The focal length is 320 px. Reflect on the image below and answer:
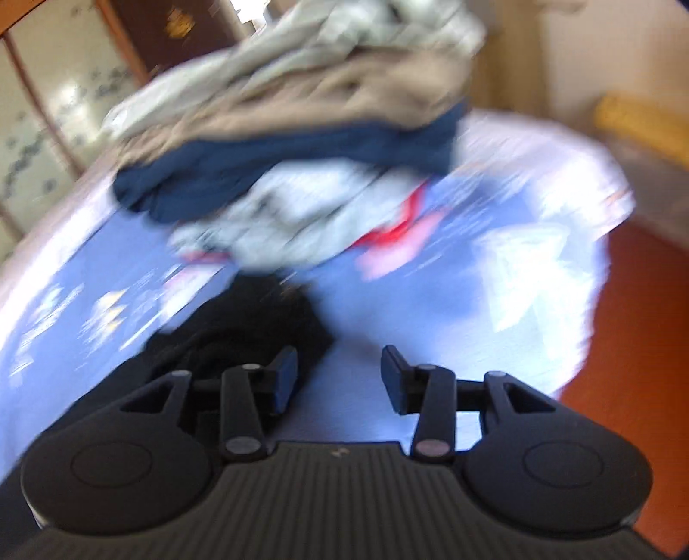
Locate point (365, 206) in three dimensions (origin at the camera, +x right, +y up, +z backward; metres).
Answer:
(0.014, 0.050, -0.215)

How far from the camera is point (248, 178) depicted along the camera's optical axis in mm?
202

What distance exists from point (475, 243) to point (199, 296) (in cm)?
25.7

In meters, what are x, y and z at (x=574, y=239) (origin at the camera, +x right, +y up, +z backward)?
(0.167, 0.030, -0.192)

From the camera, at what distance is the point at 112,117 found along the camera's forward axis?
200mm

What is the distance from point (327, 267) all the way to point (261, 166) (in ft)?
0.325

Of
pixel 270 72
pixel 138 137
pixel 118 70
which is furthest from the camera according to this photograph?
pixel 118 70

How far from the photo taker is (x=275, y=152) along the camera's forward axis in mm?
179

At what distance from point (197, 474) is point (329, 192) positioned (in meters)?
0.175

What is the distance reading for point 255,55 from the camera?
0.501ft

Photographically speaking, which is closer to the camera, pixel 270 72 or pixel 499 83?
pixel 270 72

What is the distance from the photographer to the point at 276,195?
0.198 meters

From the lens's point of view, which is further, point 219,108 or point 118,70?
point 118,70

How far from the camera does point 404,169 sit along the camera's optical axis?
19.1 centimetres

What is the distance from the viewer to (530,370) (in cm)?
15.2

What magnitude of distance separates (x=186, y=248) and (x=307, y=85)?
0.210 m

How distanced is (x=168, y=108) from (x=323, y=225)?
146mm

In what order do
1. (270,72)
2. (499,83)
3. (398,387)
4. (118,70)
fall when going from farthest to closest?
(118,70), (499,83), (270,72), (398,387)

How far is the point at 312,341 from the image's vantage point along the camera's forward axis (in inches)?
8.11

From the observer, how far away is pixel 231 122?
169 millimetres

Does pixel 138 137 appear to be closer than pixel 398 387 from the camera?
No

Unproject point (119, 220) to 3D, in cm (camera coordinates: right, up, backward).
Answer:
(-53.6, 14.1, -62.1)

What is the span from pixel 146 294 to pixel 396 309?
0.310 meters
